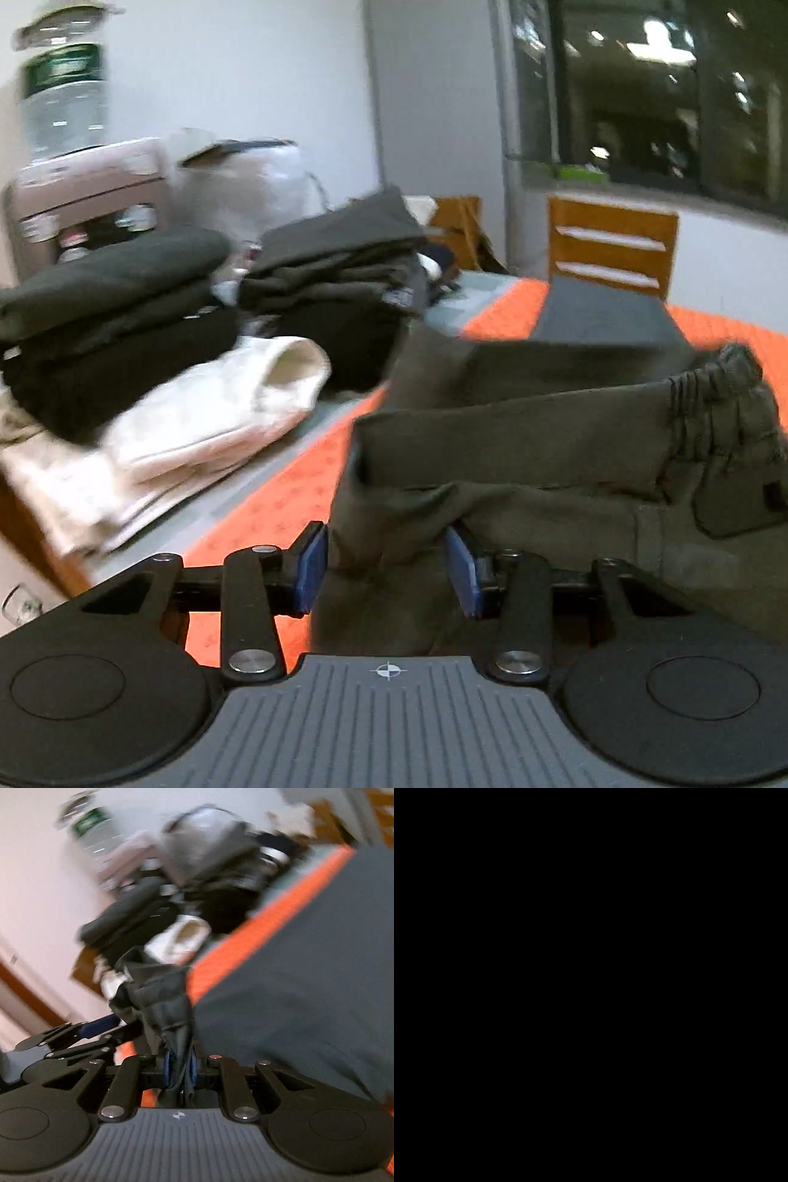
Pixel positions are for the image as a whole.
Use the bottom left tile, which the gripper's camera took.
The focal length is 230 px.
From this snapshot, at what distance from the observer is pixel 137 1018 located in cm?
24.8

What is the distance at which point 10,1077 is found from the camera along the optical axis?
0.457ft

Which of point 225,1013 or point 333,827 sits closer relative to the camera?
point 225,1013

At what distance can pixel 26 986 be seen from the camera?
2.82 meters

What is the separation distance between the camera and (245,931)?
0.45 m

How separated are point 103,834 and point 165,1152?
1.02 meters

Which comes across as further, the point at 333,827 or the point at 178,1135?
the point at 333,827

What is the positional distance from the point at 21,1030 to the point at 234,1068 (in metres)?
3.01

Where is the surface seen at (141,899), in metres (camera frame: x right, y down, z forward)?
(-0.132, -0.208, 0.505)

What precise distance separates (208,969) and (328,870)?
40.8 cm

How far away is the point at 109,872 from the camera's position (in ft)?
2.46

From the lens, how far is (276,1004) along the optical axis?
26.5 centimetres

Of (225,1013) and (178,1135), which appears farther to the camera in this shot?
(225,1013)

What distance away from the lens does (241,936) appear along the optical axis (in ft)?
1.48

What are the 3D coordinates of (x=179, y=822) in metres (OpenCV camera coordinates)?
(-0.055, -0.629, 0.705)

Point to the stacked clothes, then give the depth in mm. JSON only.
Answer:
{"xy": [155, 915], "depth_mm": 534}

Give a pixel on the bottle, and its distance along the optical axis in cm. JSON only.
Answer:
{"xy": [92, 833], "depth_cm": 69.7}

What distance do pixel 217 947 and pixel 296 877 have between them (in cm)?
30.9

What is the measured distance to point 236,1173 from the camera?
0.113 feet
